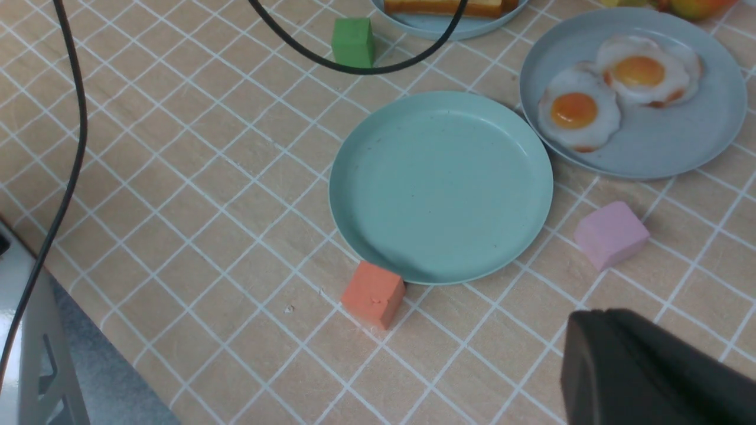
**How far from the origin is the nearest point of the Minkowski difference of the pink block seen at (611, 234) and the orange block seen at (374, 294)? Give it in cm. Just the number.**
14

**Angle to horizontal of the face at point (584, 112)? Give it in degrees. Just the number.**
7

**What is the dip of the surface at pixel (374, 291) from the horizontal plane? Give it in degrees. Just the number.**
3

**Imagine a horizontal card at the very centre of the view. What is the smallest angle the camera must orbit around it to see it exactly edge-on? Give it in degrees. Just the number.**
61

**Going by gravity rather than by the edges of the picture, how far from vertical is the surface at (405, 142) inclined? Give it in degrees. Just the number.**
89

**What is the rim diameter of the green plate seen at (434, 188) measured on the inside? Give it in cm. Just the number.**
18

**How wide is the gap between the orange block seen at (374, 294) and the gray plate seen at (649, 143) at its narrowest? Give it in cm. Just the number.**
18

